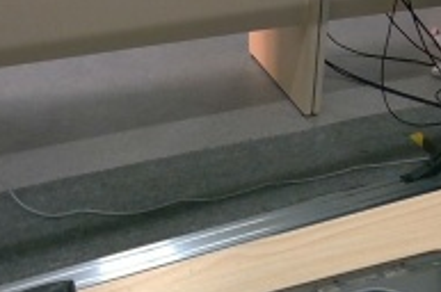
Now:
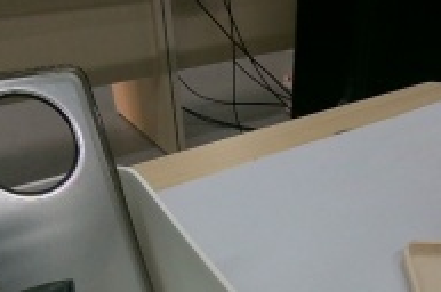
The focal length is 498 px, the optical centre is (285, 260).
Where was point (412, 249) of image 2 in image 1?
out of view
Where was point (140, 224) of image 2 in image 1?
out of view
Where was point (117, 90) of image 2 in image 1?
[255, 30]
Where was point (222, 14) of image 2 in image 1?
out of view
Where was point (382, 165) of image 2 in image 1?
out of view
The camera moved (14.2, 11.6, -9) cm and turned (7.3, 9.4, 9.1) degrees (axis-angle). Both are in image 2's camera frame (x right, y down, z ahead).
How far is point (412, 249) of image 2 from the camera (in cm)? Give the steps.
Same point in image 1: out of view, so can't triangulate
Estimated depth ≈ 37.6 cm
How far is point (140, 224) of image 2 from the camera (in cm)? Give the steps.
Same point in image 1: out of view, so can't triangulate
Estimated depth ≈ 29.1 cm
